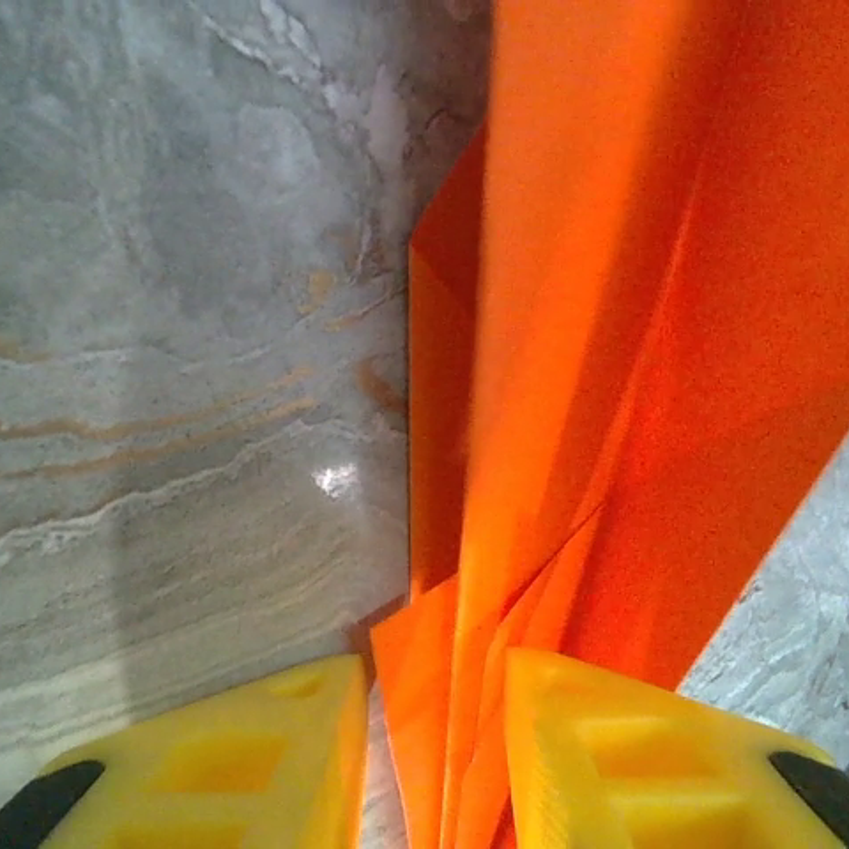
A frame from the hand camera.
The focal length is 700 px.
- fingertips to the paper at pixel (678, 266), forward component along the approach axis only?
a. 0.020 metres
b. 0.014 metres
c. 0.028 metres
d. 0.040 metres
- d. 0.040 metres
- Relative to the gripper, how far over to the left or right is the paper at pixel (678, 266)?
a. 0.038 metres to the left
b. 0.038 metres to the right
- b. 0.038 metres to the right
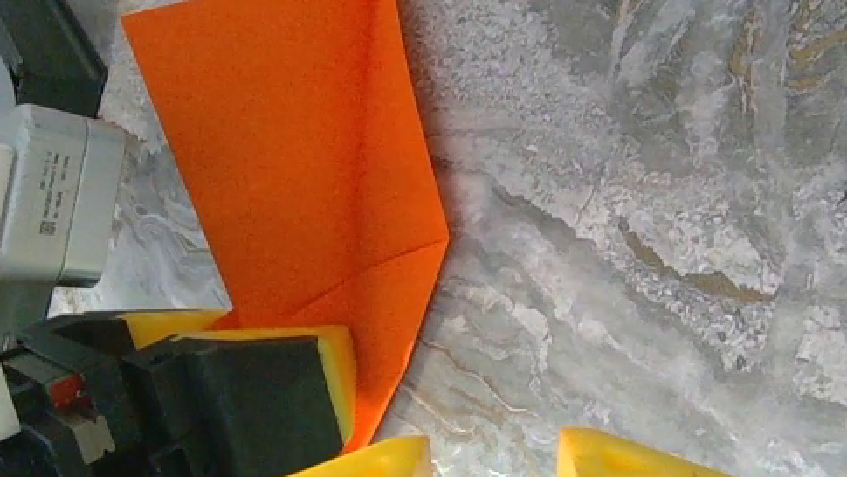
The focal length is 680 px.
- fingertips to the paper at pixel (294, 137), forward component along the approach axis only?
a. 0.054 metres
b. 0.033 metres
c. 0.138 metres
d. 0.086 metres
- c. 0.138 metres
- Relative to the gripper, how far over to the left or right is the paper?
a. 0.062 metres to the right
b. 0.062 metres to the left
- b. 0.062 metres to the left
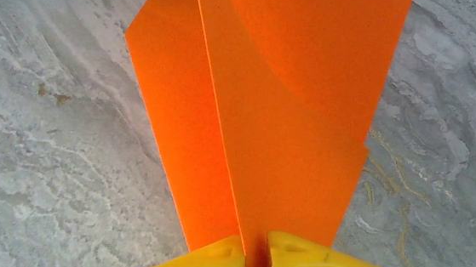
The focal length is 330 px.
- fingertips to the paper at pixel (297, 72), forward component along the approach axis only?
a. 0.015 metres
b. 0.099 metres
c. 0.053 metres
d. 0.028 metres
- c. 0.053 metres
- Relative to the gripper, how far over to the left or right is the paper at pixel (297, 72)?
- 0.015 metres to the right
